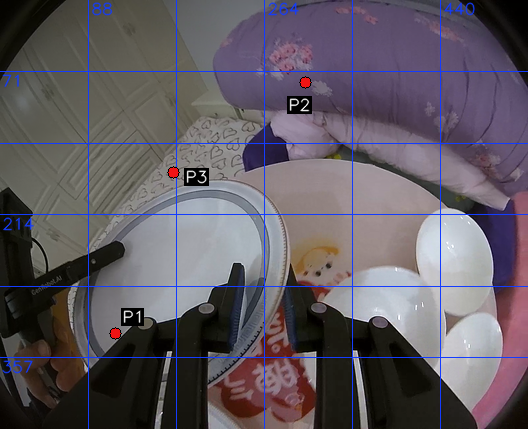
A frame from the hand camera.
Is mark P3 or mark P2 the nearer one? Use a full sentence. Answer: Looking at mark P3 and mark P2, the camera sits closer to mark P2.
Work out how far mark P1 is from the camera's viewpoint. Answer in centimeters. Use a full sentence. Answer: The depth at mark P1 is 11.7 cm.
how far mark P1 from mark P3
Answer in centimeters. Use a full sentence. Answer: The real-world distance between mark P1 and mark P3 is approximately 120.1 cm.
